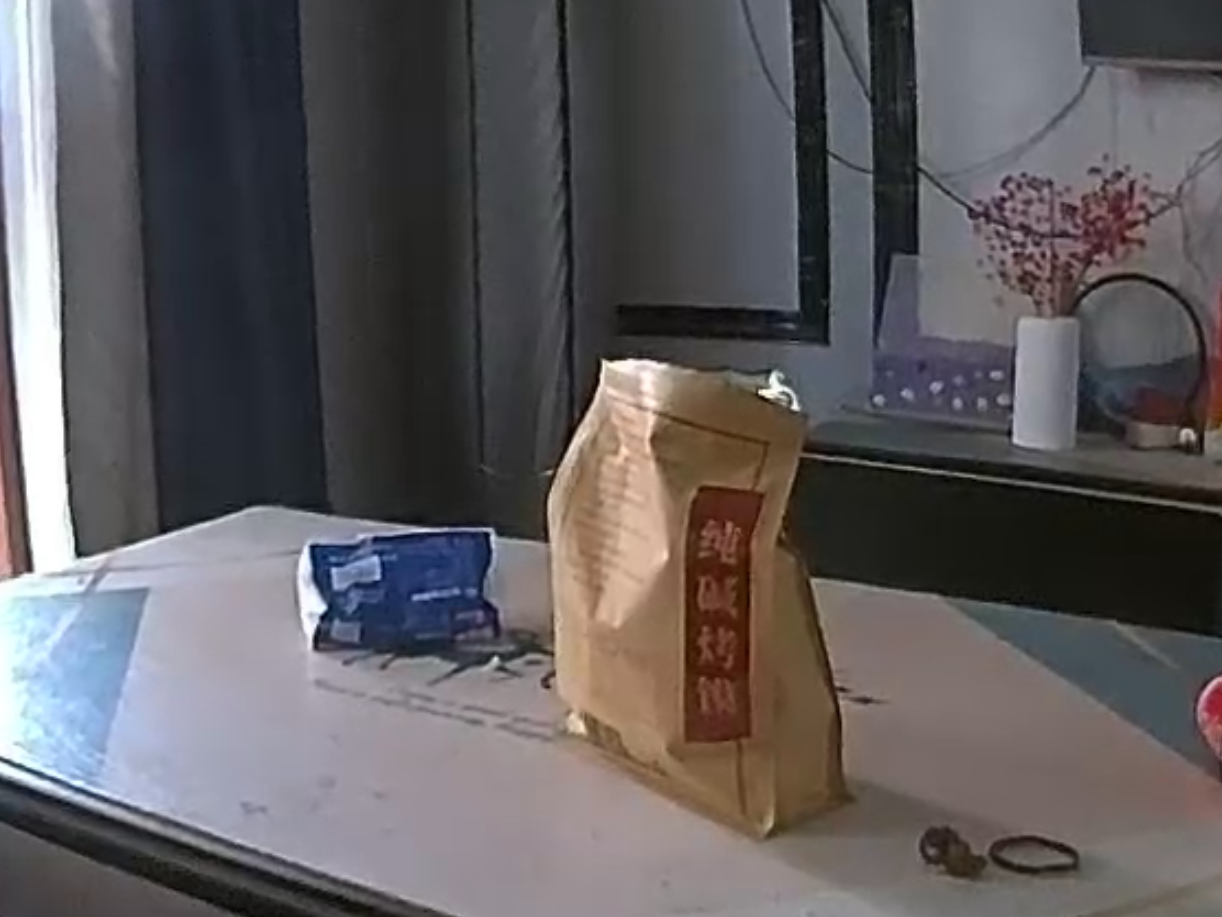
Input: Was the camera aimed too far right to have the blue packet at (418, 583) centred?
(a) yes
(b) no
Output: a
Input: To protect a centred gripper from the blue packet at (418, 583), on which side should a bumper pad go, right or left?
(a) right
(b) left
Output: b
